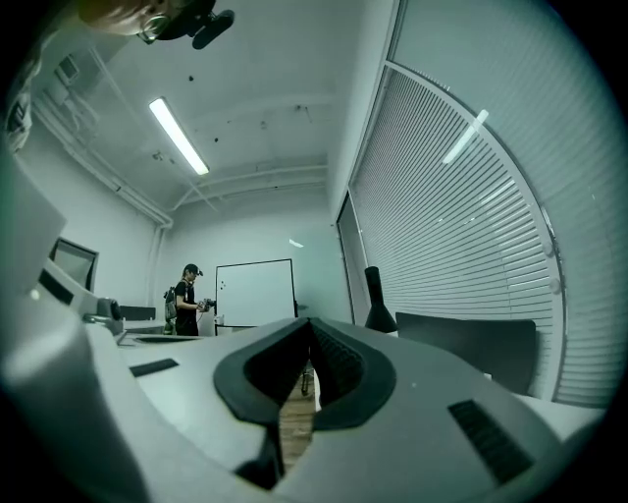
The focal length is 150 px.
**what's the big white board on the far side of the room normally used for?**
it's used for writing or drawing on with dry-erase markers.

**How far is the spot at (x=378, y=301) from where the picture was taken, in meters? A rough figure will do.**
0.5 m or so.

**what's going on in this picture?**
it's a fisheye view from a gripper in a pale, office-like room, with a person in a dark cap standing near a whiteboard and big window blinds on the right.

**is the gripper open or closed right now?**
it looks nearly closed, with the jaw tips together or almost touching.

